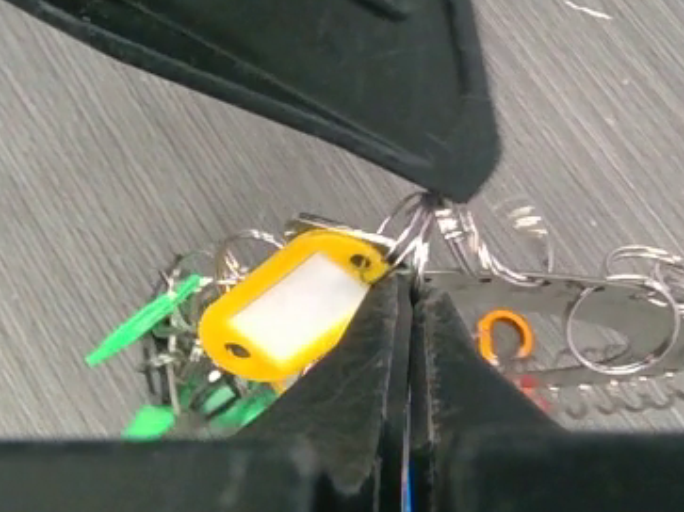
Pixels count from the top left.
### What is the depth value of point [270, 112], in cm? No need to be exact.
12

### Is it the case that point [291, 80] lies farther from the camera than point [588, 181]? True or false?
False

### the depth at point [0, 418], in cm? No need to be exact.
31

### Camera-to-point [217, 142] range, in cm? No need to be exact.
35

### 50 cm — is point [334, 181] closer than that to the camera? True or false?
True

### If I drew a straight line from point [588, 181] to point [217, 142], how long would it be, in cm? No need to be exact.
17

### I'd like the distance from the camera to point [138, 119]. Give it in cm. No need to be exact.
35

